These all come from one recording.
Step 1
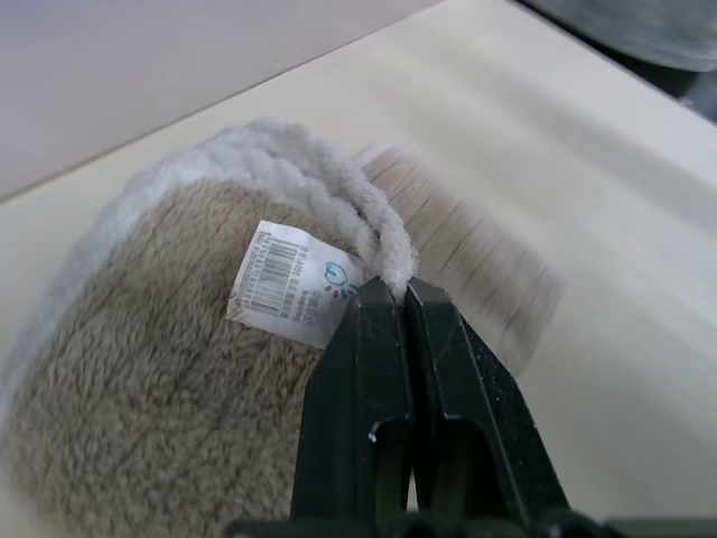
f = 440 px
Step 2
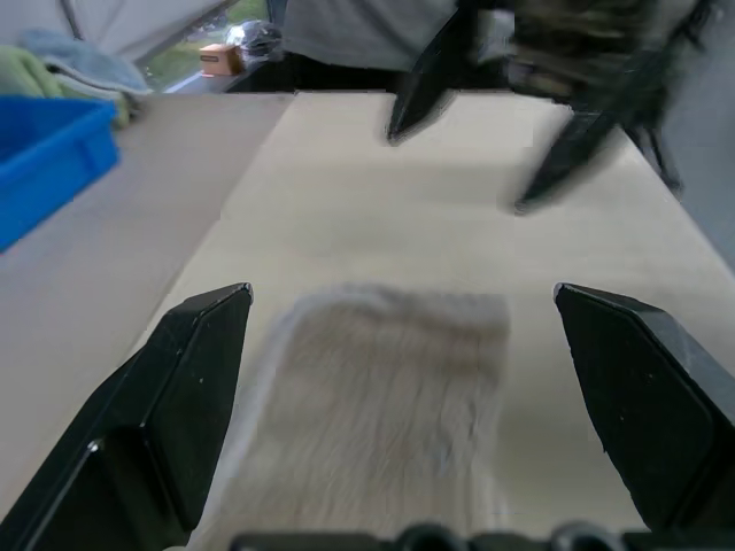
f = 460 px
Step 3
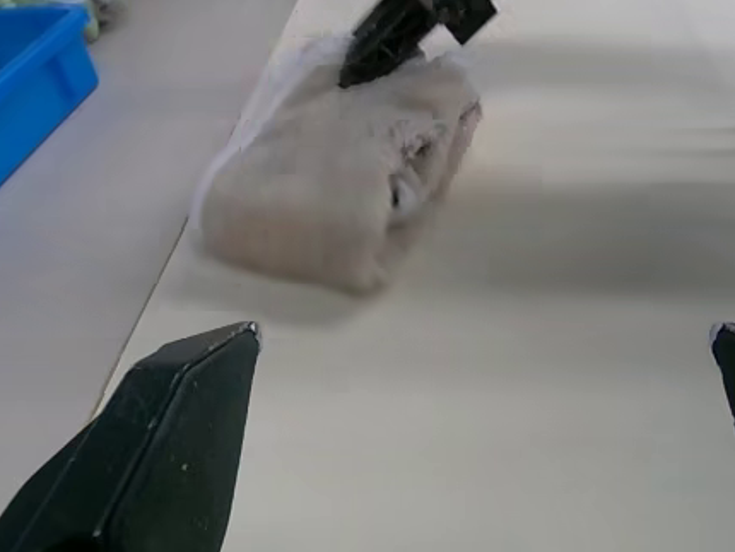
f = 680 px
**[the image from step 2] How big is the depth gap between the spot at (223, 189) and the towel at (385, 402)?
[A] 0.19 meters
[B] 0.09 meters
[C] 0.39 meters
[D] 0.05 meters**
A

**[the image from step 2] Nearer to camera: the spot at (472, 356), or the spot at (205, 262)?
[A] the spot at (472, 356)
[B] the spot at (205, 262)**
A

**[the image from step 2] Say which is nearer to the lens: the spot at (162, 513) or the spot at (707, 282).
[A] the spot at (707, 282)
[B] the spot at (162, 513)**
B

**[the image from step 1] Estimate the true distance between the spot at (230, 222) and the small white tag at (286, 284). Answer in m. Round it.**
0.03 meters

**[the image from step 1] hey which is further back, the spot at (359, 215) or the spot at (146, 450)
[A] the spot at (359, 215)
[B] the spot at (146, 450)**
A

